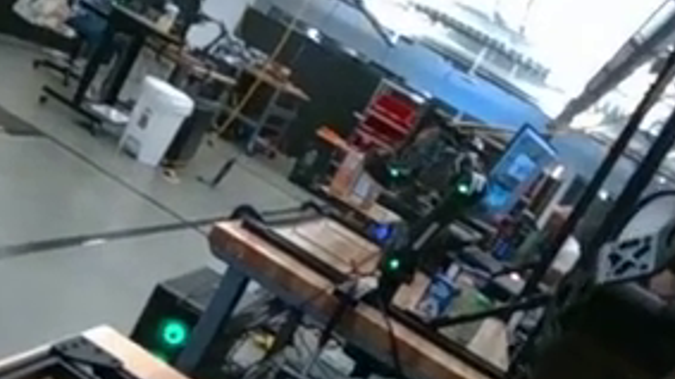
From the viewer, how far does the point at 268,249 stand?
1.864 meters

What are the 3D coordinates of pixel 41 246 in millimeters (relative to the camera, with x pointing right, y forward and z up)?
(-1385, 3546, -267)

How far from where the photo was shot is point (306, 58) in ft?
18.898

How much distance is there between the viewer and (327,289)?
1767 mm

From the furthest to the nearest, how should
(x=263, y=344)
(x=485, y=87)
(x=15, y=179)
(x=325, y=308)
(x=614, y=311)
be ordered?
(x=485, y=87), (x=15, y=179), (x=263, y=344), (x=325, y=308), (x=614, y=311)

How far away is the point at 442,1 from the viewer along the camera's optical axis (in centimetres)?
541.0

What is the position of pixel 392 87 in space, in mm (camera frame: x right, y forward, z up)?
(367, 5446, 687)

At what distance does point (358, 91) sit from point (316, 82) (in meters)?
0.332

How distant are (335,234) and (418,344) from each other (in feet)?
2.186

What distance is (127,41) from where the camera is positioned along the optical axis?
5.999 m

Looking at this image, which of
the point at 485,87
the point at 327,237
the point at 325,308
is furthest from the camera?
the point at 485,87

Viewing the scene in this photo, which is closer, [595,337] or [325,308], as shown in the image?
[595,337]

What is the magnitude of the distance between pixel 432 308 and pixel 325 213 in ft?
2.090

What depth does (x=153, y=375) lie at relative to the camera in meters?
0.860

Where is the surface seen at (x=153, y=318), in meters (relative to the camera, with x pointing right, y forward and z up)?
(-0.553, 2.275, -0.387)

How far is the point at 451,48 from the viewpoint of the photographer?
5444mm

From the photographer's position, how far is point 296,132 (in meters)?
5.806

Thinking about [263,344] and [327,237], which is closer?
[327,237]

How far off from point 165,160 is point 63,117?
0.859 m

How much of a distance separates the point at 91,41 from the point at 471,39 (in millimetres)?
2808

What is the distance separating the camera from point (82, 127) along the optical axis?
6.026m

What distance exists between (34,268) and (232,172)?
2.800 metres
